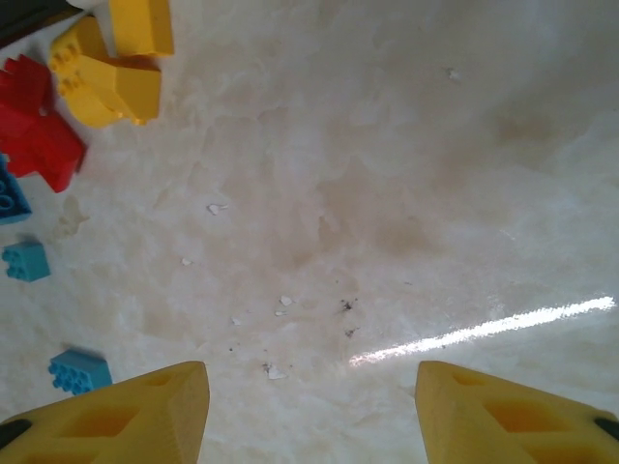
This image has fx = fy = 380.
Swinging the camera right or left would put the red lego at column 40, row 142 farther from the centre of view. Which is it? right
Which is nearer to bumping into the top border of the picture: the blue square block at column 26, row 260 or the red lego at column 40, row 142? the red lego
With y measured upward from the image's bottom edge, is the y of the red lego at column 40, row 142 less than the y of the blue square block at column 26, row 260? no
